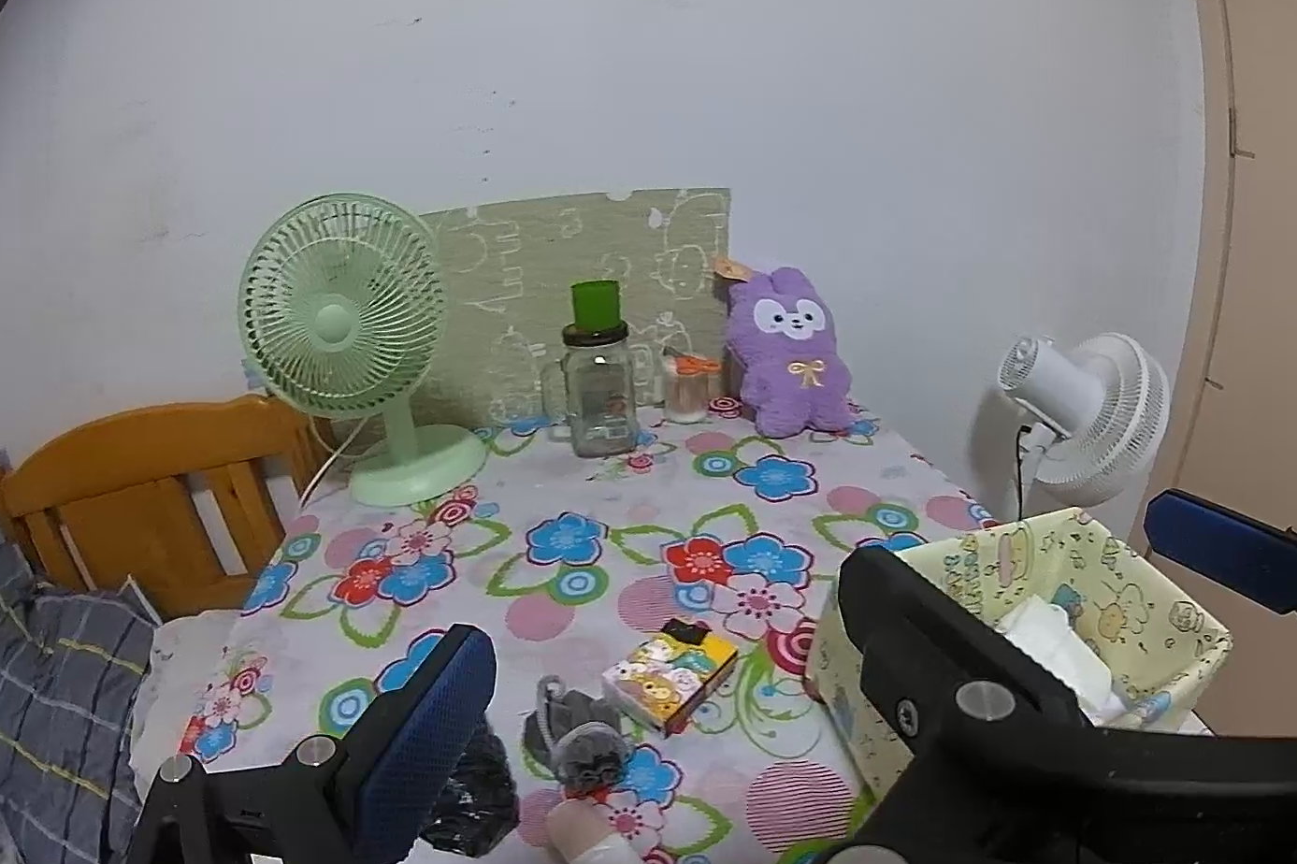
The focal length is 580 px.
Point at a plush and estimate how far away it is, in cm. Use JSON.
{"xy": [783, 335], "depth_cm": 66.4}
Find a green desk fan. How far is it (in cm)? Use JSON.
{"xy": [341, 284], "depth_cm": 39.3}
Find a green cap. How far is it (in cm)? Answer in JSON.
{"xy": [596, 301], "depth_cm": 56.8}
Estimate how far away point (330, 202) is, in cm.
36.7
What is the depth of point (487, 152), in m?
0.570
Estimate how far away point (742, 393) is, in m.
0.691
